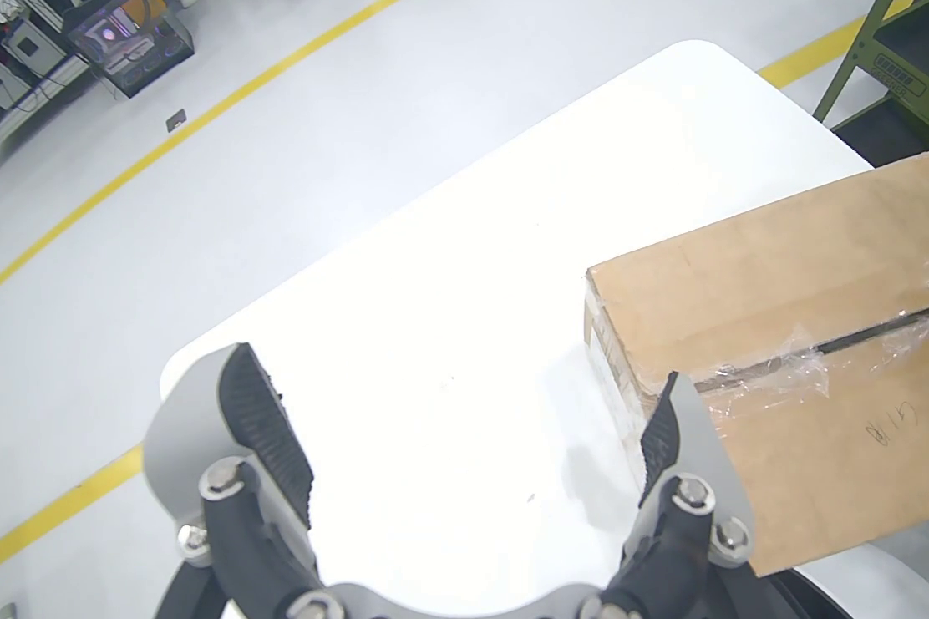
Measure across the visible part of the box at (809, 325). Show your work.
Actual span ~ 24.6 cm
Edges: (768, 205), (882, 534)
Span in pixels = sqrt((882 - 768)**2 + (534 - 205)**2) = 348 px
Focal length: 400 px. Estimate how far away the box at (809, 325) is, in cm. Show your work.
Depth = focal length * actual span / span in pixels = 400 * 24.6 / 348 = 28.3 cm
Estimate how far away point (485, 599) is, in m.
0.421
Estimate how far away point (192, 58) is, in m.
2.011
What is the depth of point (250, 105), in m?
1.755
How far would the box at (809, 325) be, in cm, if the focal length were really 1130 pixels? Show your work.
Depth = focal length * actual span / span in pixels = 1130 * 24.6 / 348 = 79.9 cm
